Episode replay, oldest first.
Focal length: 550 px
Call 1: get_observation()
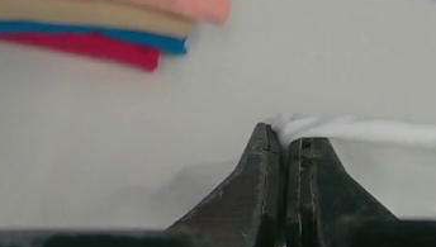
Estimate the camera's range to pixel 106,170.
approximately 49 centimetres
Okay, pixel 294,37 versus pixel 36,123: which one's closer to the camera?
pixel 36,123
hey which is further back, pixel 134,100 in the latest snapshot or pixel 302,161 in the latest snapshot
pixel 134,100 in the latest snapshot
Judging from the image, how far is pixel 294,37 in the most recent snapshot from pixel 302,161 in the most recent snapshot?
approximately 52 centimetres
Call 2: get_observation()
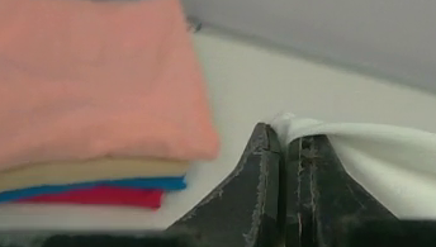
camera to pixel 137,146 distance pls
approximately 54 centimetres
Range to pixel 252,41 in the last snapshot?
approximately 79 centimetres
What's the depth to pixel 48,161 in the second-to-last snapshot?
approximately 48 centimetres
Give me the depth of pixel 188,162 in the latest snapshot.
approximately 58 centimetres
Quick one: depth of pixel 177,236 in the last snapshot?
approximately 3 centimetres
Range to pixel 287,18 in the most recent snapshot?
approximately 76 centimetres
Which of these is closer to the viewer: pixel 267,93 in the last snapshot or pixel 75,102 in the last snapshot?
pixel 75,102 in the last snapshot
